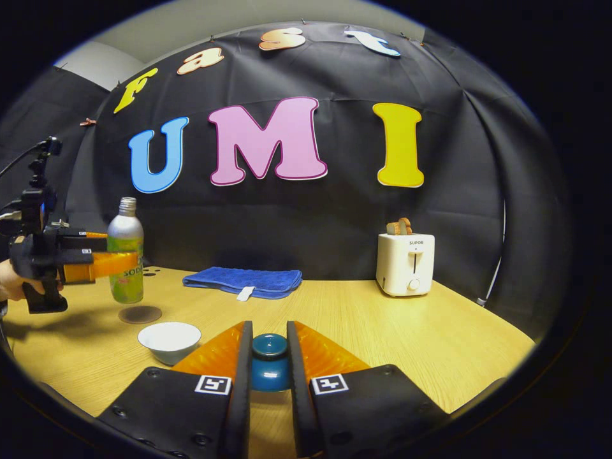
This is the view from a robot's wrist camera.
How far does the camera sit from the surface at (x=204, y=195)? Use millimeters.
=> 655
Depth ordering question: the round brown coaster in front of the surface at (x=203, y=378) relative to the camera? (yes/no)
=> no
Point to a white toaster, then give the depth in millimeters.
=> (x=406, y=262), 411mm
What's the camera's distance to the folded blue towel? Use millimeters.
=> 582
